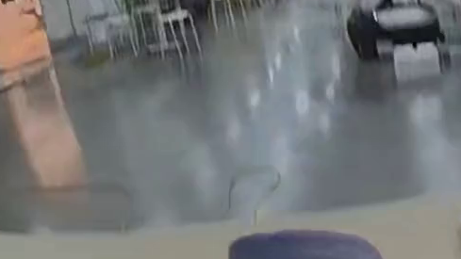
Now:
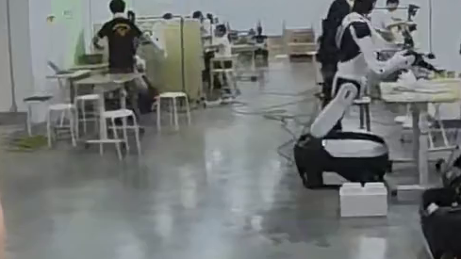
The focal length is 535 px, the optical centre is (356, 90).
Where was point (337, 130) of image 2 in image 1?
[386, 2]
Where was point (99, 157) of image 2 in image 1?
[161, 62]
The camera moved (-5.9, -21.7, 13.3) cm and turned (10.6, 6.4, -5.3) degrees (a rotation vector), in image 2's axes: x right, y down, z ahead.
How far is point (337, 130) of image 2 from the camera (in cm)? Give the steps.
In image 1: (386, 2)
Lens distortion: small
Without the rotation = (386, 2) rotated by (-10.6, -6.4, 5.3) degrees = (329, 102)
Shift in y = 102 - 130 = -28 px
Pixels from centre = 102 - 90 = 12 px
Depth = (focal length * move down - pixels from centre * move ahead) / shift = (535 * (-21.7) - 12 * 13.3) / (-28) = (-11609.5 - 159.6) / (-28) = -11769.1 / (-28) = 420.3 cm
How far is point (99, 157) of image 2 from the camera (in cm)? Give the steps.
In image 1: (161, 62)
Lens distortion: too large to triangulate
Depth: about 487.2 cm
